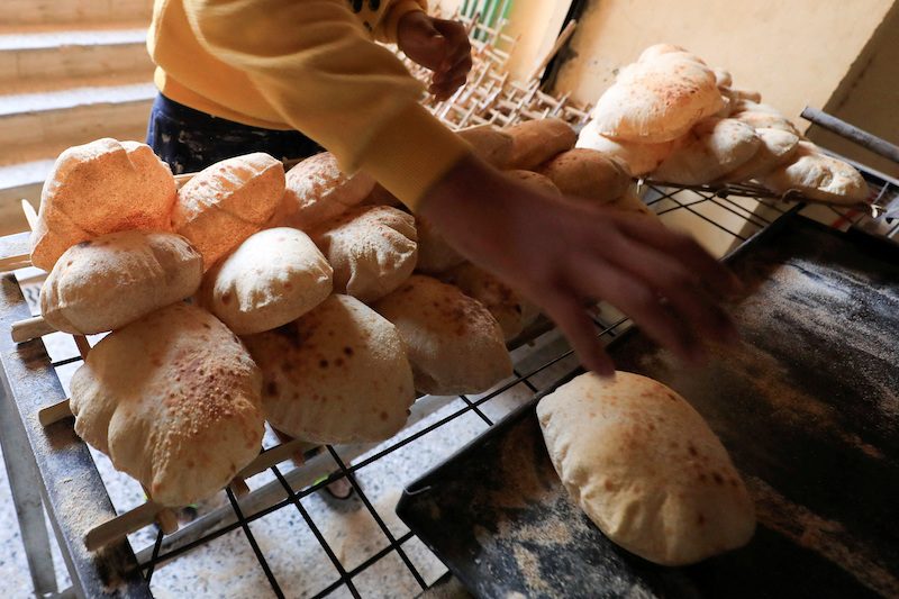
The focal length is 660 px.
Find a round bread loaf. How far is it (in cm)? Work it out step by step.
Pixel: (645, 469)
Edges: (555, 392), (742, 545)
Size in the image = √((742 − 555)² + (545 − 392)²) = 242 px
Real size ≈ 16.0 cm
Distance from the camera = focal length × real size ÷ size in the image = 660 × 16.0 ÷ 242 = 43.6 cm
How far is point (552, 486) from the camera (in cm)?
45.9
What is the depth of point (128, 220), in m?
0.427
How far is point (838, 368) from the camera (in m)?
0.635
